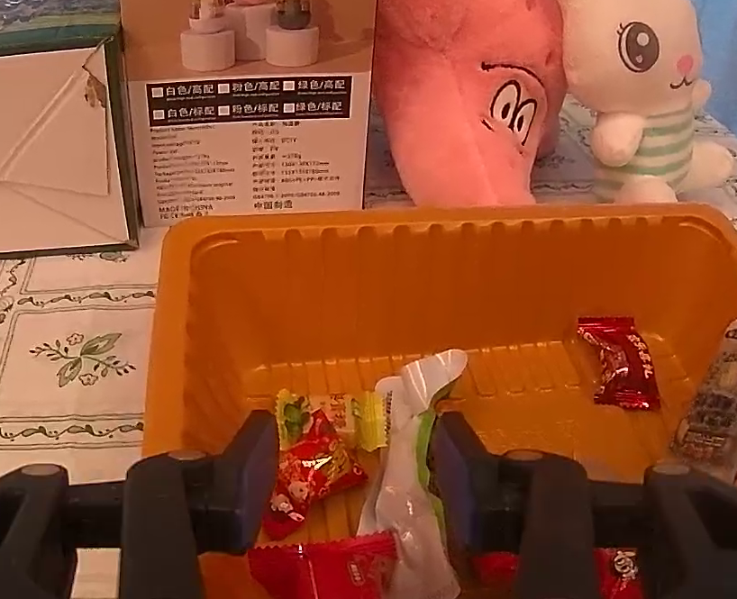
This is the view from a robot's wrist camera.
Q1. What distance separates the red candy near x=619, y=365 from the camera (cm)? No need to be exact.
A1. 30

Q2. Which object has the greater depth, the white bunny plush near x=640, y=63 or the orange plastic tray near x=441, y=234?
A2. white bunny plush

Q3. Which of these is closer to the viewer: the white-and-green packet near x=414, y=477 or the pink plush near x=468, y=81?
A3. white-and-green packet

